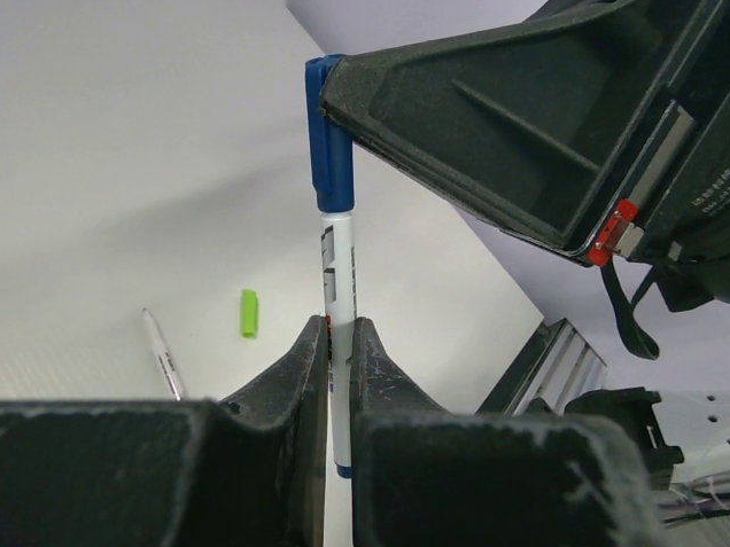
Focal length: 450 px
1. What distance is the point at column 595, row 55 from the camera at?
It's about 0.125 m away.
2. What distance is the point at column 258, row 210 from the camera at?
It's about 0.461 m away.
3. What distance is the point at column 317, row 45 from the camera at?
It's about 0.727 m away.
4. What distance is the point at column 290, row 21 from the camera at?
It's about 0.722 m away.
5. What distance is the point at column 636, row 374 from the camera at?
It's about 0.653 m away.
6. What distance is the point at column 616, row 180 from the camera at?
It's about 0.125 m away.
